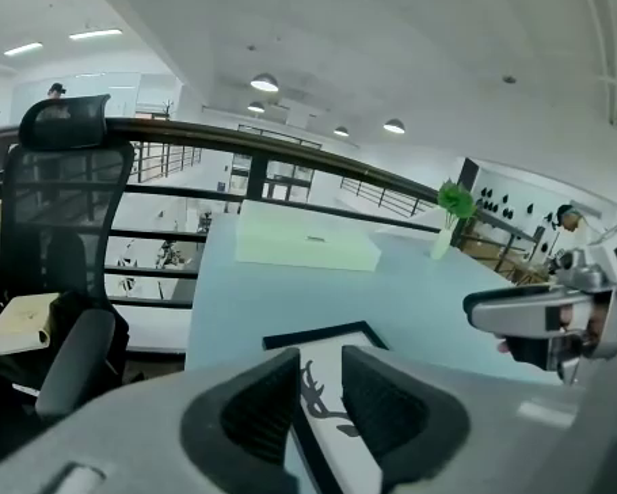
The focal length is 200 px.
### Depth-wise, which is further back, pixel (x=331, y=240) or pixel (x=194, y=358)?
pixel (x=331, y=240)

### Estimate, in the real 3D scene, the distance from pixel (x=194, y=358) to pixel (x=400, y=368). I need it in cm. Number only.
20.8

### How far does the camera sit from pixel (x=239, y=325) in cm? Number only.
24.6

### What's the camera depth reading for pixel (x=450, y=168) in cm? Number only.
436.8

### Which is closer: pixel (x=400, y=368), pixel (x=244, y=320)?
pixel (x=400, y=368)

### How far from the camera would you say pixel (x=334, y=308) is in cm? Number only.
31.7

